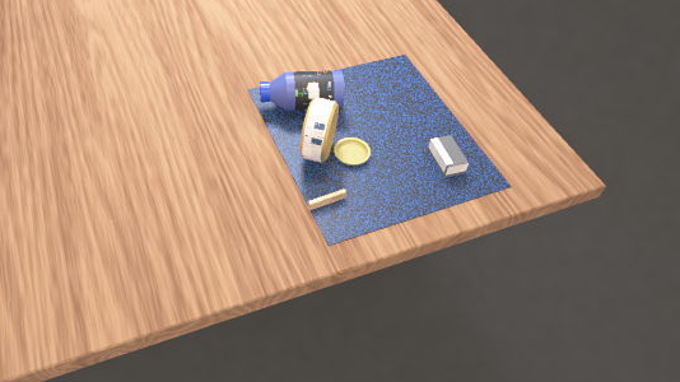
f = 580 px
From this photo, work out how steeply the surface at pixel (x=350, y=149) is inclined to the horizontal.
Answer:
around 3 deg
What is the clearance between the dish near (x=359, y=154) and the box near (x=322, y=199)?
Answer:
around 5.1 cm
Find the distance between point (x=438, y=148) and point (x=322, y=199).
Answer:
around 18.8 cm
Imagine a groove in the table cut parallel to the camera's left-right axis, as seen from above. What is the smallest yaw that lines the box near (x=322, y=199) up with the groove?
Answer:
around 28 deg
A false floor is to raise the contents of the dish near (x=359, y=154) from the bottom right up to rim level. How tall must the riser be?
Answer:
around 0.6 cm
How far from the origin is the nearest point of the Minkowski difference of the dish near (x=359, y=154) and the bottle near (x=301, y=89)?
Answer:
around 5.5 cm
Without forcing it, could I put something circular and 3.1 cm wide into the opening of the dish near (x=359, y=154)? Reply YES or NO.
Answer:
YES
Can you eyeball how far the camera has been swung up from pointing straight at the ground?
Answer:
around 40 deg
